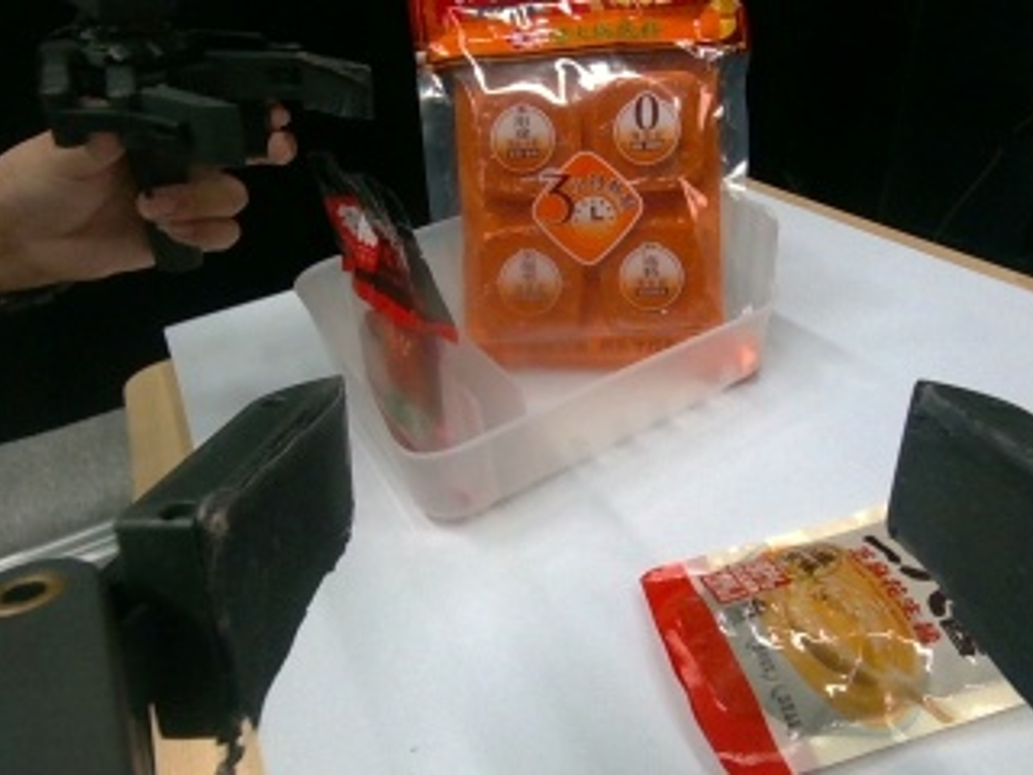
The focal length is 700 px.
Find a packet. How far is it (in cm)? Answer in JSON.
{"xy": [582, 95], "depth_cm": 37.9}
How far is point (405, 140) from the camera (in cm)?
127.2
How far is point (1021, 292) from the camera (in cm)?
44.9
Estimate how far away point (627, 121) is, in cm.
37.8
